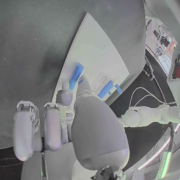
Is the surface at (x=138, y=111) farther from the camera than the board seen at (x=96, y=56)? Yes.
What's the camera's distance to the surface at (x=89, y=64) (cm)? 14 centimeters from the camera.
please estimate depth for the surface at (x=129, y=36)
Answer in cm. About 16 centimeters from the camera.
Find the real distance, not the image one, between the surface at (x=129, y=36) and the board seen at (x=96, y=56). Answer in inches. Somewhere around 5 inches.
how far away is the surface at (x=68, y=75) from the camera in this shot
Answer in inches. It's about 5 inches away.
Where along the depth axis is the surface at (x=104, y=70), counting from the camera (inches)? Roughly 8 inches from the viewpoint.
